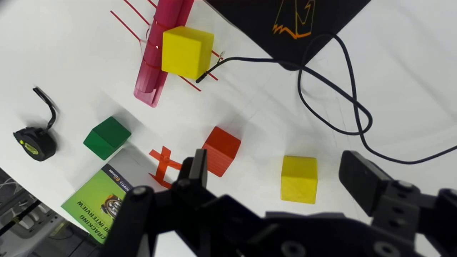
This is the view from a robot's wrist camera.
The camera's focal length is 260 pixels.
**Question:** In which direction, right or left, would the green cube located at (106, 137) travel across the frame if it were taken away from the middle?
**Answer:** left

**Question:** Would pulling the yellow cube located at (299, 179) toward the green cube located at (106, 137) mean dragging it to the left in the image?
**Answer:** yes

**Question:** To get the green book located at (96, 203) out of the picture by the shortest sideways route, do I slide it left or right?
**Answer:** left

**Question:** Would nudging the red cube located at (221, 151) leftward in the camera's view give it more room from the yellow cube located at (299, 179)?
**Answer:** yes

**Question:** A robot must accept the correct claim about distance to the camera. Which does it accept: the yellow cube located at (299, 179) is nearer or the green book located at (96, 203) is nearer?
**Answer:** the yellow cube is nearer

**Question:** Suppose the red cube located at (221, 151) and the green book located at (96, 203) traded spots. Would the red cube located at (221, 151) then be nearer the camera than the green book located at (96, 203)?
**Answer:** no

